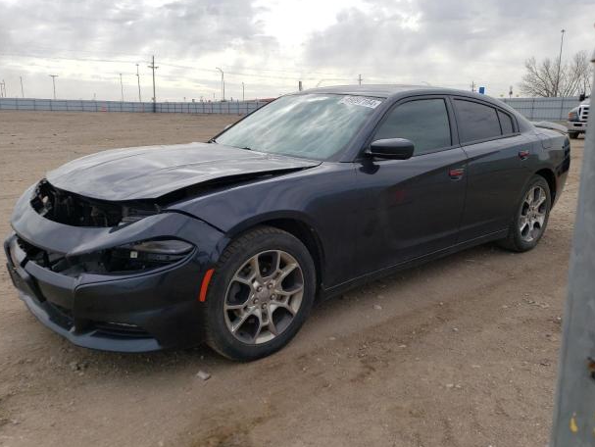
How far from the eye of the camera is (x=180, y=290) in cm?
263

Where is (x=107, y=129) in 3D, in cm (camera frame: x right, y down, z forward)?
(-895, -441, 2424)

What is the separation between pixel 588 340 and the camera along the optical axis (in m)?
1.08

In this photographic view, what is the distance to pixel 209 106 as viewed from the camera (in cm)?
6576

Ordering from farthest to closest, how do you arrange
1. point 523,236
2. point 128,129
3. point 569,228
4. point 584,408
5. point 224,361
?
point 128,129, point 569,228, point 523,236, point 224,361, point 584,408

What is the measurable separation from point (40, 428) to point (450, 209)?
3.12 m

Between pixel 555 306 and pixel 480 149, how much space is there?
1405 mm

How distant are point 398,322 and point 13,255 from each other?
256 cm

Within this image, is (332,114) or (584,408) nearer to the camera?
(584,408)

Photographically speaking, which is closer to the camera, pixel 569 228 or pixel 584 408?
pixel 584 408

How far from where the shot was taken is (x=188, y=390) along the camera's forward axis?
276 centimetres

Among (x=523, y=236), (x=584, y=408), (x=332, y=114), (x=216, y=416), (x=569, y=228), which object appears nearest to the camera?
(x=584, y=408)

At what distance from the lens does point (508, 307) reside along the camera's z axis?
3.88 m

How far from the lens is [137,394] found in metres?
2.73

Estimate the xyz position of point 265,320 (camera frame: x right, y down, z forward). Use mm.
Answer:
(-192, 574, 3056)

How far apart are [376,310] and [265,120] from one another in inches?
72.4

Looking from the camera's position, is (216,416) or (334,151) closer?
(216,416)

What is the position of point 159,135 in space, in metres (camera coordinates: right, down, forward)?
(-5.50, -3.49, 20.48)

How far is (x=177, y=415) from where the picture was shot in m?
2.55

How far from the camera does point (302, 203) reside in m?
3.09

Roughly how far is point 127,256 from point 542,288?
3360 millimetres

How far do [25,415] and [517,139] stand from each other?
14.7 ft

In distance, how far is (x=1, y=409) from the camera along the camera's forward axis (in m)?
2.57
